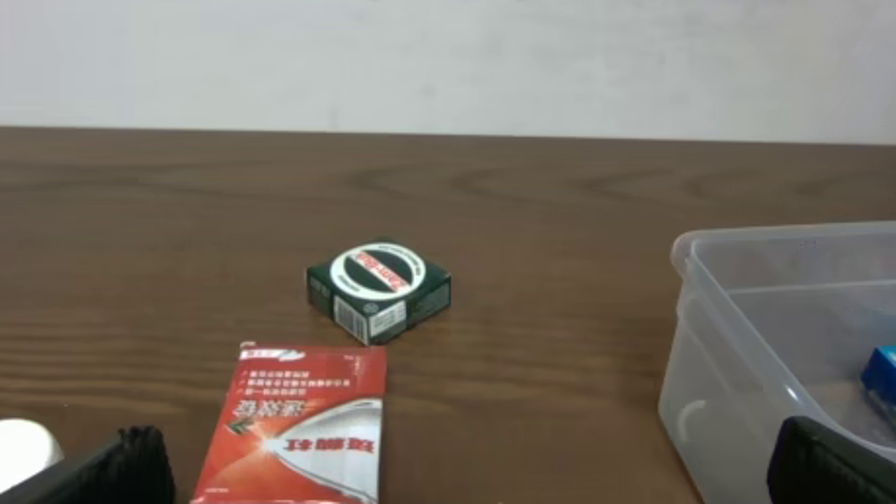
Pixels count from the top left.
Moving the red box at <287, 479> away from the photo's centre by pulling: which side is the puller on, left or right?
[1] right
[2] left
2
In photo terms, if a rope tied to the red box at <287, 479> is pulled rightwards, does the red box at <287, 479> move toward the centre or away from the centre?
[1] away from the centre
[2] toward the centre
2
In the camera image, if the gripper moves a little to the right, is it moving toward or away from the white round cap at <6, 450>?
[1] toward
[2] away from
2
